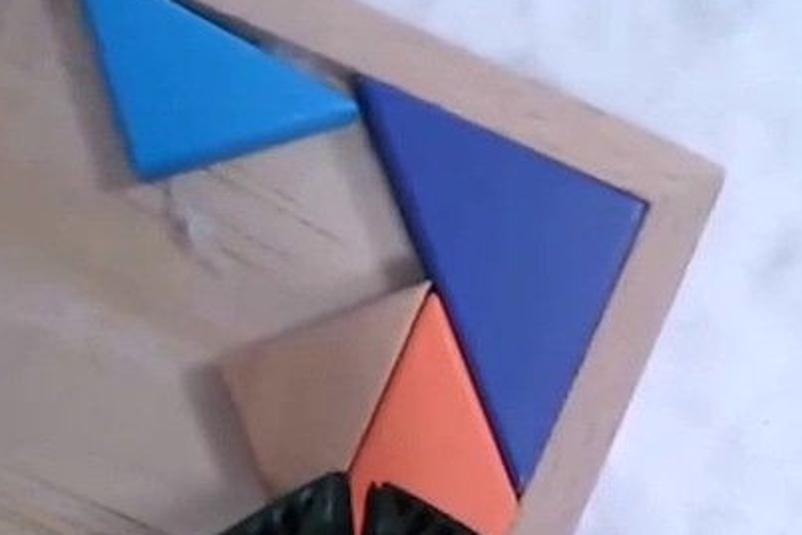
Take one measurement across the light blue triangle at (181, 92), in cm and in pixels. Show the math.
Physical size ≈ 2.6 cm
Opposite edges: (137, 176), (218, 23)
Apparent size = sqrt((218 - 137)^2 + (176 - 23)^2) = 173 px
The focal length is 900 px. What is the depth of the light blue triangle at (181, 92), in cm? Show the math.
Distance = focal length * physical size / apparent size = 900 * 2.6 / 173 = 13.5 cm
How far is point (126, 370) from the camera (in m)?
0.140
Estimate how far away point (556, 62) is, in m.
0.145
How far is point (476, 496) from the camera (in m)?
0.136
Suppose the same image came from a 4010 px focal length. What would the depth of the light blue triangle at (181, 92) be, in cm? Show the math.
Distance = focal length * physical size / apparent size = 4010 * 2.6 / 173 = 60.3 cm
